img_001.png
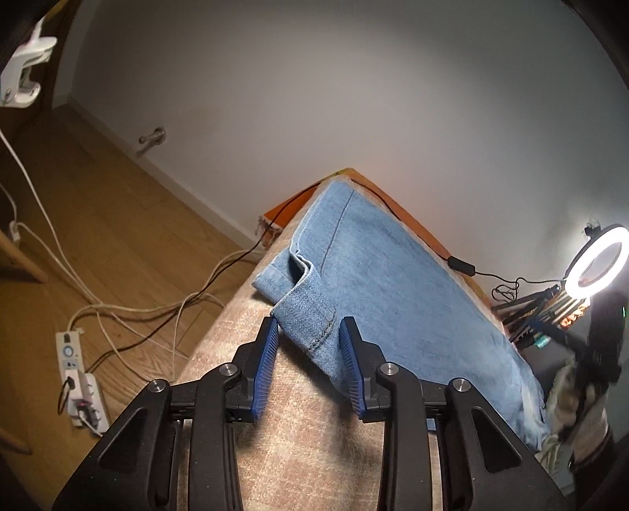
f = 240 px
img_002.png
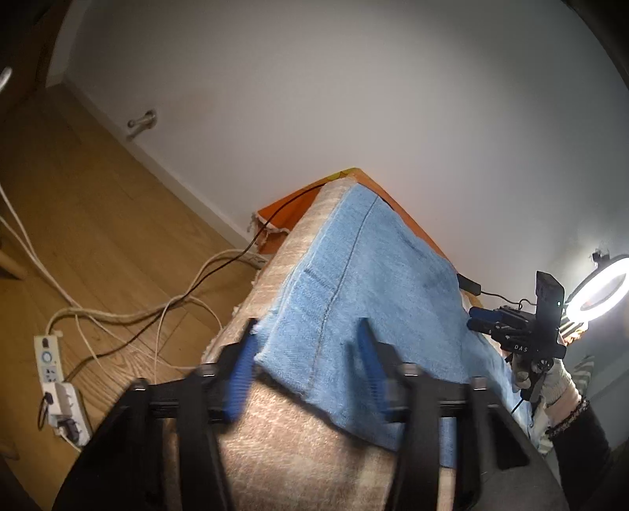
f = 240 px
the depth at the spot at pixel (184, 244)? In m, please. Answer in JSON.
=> {"result_m": 0.482}
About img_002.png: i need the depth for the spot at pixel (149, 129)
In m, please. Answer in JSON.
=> {"result_m": 0.433}
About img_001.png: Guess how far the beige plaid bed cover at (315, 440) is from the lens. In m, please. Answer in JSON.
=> {"result_m": 0.101}
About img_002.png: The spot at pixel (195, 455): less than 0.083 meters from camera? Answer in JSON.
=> {"result": true}
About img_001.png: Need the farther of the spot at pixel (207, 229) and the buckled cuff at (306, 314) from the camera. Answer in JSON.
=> {"result": "spot at pixel (207, 229)"}
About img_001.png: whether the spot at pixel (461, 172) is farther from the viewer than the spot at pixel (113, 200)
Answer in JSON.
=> {"result": false}
